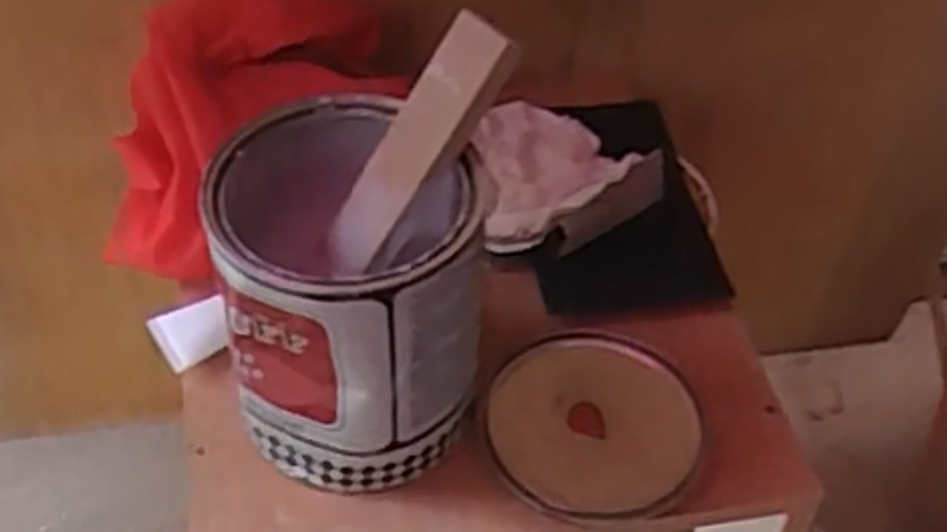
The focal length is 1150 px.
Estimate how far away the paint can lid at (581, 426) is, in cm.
78.5
